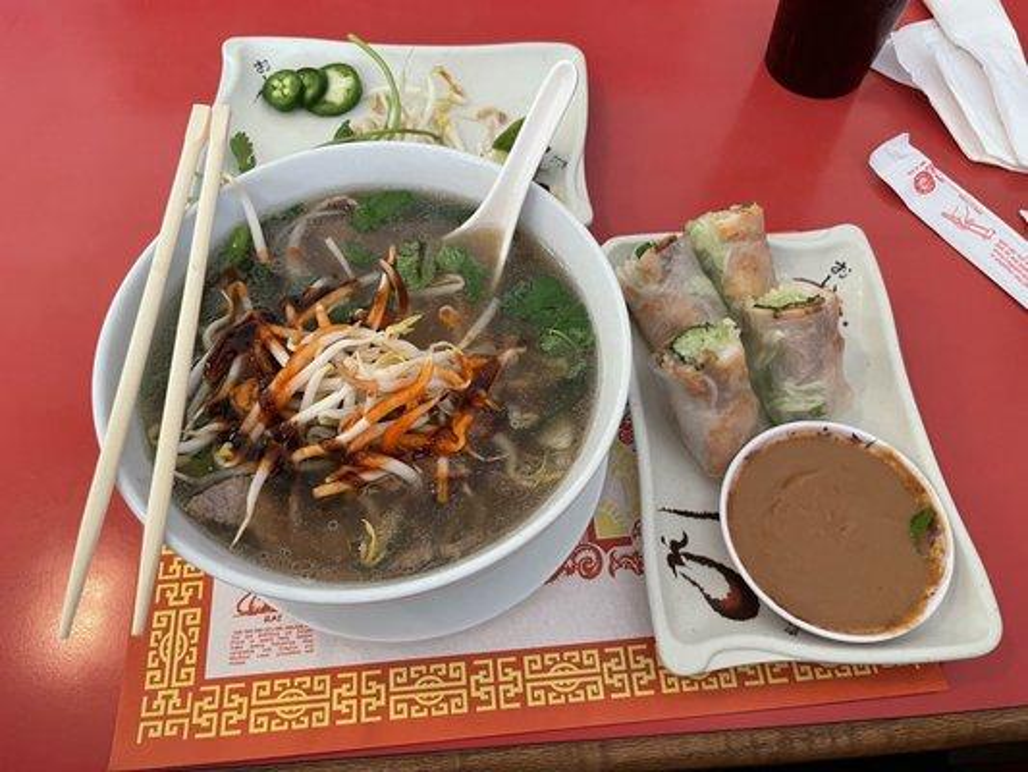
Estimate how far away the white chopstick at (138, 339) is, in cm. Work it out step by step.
Endpoints: (202, 103), (61, 638)
Real size ≈ 18.7 cm
Size in the image = √((202 − 61)² + (638 − 103)²) = 553 px
Focal length ≈ 870 px
Depth = focal length × real size ÷ size in the image = 870 × 18.7 ÷ 553 = 29.4 cm
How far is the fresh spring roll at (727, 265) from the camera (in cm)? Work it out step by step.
Endpoints: (711, 211), (754, 300)
Real size ≈ 5.0 cm
Size in the image = √((754 − 711)² + (300 − 211)²) = 99 px
Depth = focal length × real size ÷ size in the image = 870 × 5.0 ÷ 99 = 43.9 cm
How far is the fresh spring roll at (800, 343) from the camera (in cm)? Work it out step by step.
Endpoints: (793, 279), (793, 421)
Real size ≈ 6.8 cm
Size in the image = 421 − 279 = 142 px
Depth = focal length × real size ÷ size in the image = 870 × 6.8 ÷ 142 = 41.7 cm
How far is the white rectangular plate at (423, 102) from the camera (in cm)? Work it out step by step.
Endpoints: (215, 97), (589, 107)
Real size ≈ 22.8 cm
Size in the image = √((589 − 215)² + (107 − 97)²) = 374 px
Depth = focal length × real size ÷ size in the image = 870 × 22.8 ÷ 374 = 53.0 cm
